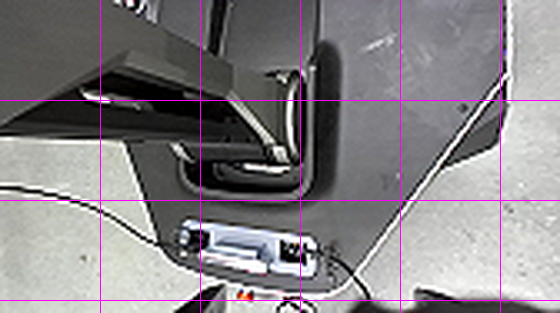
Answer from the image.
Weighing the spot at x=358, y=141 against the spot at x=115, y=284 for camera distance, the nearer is the spot at x=358, y=141.
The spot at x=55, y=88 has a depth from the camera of 138 mm.
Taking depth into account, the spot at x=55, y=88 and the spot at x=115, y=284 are 1071 mm apart.
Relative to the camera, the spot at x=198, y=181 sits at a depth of 470 mm.
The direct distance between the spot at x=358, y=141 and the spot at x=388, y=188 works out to 69 mm.
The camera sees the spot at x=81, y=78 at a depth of 146 mm.
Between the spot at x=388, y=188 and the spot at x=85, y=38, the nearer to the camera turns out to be the spot at x=85, y=38.
